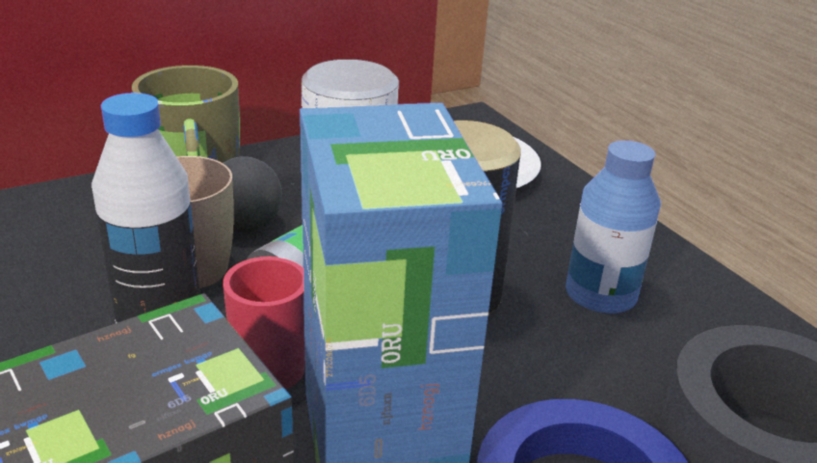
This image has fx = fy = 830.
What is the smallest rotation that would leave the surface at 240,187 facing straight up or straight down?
50 degrees
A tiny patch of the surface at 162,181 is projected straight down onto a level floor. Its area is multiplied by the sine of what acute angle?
24 degrees
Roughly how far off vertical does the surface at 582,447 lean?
0 degrees
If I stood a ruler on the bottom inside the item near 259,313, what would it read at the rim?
2.5 inches
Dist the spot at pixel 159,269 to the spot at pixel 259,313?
2.9 inches
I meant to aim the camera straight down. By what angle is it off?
58 degrees
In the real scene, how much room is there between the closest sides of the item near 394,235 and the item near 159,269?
3.5 inches
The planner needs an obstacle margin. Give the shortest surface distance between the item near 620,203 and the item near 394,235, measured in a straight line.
5.6 inches
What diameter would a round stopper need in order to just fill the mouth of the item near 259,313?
1.6 inches
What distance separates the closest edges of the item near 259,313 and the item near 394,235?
0.3 inches
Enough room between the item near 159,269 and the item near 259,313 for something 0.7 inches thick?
yep
